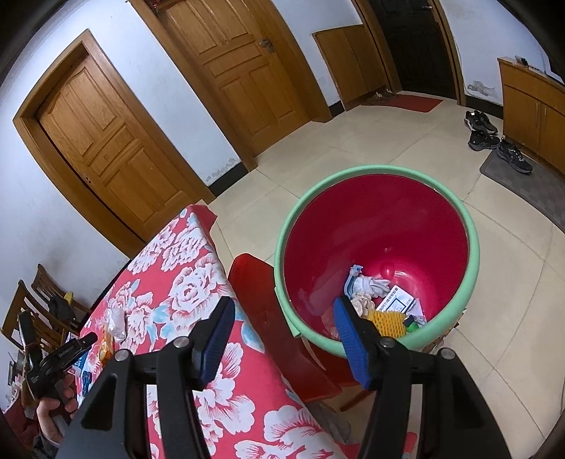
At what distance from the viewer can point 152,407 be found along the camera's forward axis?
0.564ft

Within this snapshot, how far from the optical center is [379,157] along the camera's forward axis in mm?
1154

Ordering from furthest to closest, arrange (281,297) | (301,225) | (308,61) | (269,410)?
(308,61) > (301,225) > (281,297) > (269,410)

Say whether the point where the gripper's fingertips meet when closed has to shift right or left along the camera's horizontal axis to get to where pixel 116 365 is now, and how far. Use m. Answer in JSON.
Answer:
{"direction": "left", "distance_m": 0.063}

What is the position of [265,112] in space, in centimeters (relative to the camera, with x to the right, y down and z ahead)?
(-16.4, -123.6, 174.5)

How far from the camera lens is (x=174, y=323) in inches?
9.55

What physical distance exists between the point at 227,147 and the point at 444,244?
169.3cm

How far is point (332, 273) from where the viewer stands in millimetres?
398

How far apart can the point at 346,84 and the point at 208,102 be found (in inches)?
52.12

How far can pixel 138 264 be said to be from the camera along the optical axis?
1.359ft

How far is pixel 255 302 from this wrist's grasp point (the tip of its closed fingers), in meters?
0.228

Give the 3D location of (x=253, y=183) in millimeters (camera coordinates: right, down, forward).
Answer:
(-228, -475, 1616)

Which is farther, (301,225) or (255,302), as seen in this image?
(255,302)

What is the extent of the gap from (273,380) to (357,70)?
8.074 ft

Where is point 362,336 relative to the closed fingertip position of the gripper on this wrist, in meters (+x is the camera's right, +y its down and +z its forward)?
(0.031, 0.001, -0.051)

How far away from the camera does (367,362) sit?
66 mm

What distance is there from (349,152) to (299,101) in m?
0.998

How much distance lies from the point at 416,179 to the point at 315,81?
190.4cm

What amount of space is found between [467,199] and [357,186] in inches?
33.01

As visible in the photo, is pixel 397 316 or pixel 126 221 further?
pixel 126 221

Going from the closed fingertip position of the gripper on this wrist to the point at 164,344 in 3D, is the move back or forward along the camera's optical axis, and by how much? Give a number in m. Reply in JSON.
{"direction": "forward", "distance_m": 0.099}

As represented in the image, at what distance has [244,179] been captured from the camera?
173.7 cm

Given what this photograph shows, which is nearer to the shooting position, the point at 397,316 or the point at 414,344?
the point at 414,344

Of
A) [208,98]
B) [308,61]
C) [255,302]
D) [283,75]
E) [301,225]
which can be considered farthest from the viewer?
[283,75]

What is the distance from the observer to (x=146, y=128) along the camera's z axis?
1.186 metres

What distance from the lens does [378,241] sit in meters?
0.383

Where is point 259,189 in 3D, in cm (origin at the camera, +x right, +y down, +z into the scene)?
(-17.3, -39.8, 150.8)
